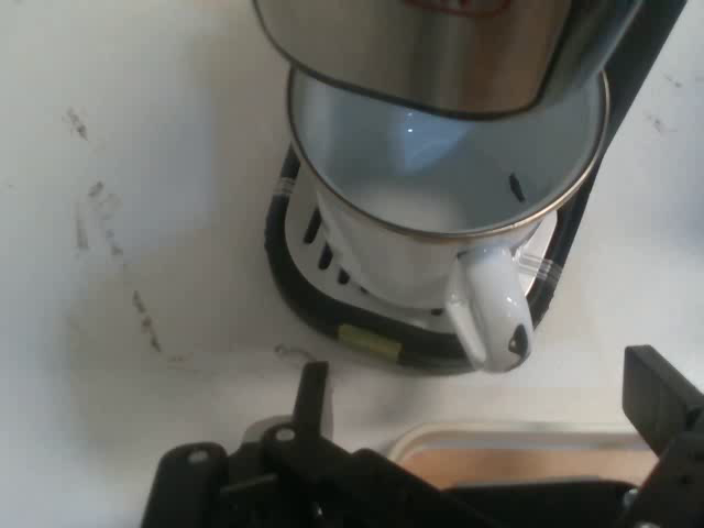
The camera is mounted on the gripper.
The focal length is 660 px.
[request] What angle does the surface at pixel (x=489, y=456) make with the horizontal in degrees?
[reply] 1
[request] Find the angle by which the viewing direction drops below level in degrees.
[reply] 69
